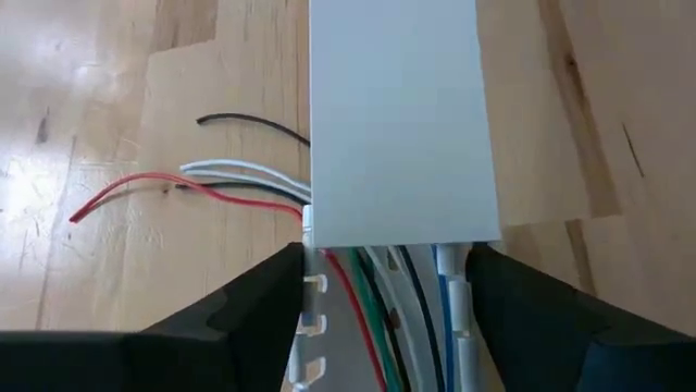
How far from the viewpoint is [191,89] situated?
0.191 meters

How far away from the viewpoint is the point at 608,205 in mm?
130

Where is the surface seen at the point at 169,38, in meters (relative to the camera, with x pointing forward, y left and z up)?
(0.206, 0.107, 0.095)

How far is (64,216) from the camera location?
18.7 cm

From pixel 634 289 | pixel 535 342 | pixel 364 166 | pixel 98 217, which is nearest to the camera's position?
pixel 535 342

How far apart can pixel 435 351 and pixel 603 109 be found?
0.116 metres

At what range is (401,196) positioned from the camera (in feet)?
0.307

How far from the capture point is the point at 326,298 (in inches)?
5.55

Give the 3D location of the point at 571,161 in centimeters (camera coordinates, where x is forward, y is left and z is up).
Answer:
(13.7, -8.7, 1.5)

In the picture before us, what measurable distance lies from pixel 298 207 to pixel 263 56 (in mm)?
88

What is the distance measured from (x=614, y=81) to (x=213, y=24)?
203mm

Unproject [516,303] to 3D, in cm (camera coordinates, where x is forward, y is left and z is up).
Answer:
(7.8, -3.7, -2.3)

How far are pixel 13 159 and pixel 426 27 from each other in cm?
24.8

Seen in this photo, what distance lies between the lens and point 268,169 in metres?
0.166

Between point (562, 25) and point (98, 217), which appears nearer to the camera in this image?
point (562, 25)

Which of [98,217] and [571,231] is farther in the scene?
[98,217]

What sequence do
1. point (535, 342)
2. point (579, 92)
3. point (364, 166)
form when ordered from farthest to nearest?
point (579, 92) > point (364, 166) > point (535, 342)

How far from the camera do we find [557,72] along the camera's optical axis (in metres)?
0.149

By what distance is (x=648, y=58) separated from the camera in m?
0.142

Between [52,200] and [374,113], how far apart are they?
19.6 centimetres

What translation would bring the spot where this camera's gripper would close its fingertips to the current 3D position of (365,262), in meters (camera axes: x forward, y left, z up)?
(0.024, 0.004, -0.005)

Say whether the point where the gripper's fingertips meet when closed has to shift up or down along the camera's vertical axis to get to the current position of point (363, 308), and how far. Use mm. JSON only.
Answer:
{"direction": "down", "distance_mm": 22}

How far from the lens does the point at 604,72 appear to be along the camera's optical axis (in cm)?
14.4

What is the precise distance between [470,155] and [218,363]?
76 millimetres

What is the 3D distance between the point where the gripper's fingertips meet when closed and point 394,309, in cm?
3.2

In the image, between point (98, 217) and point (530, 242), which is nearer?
point (530, 242)

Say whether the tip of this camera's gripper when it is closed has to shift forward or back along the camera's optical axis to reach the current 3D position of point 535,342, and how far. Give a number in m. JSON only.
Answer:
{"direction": "back", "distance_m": 0.038}
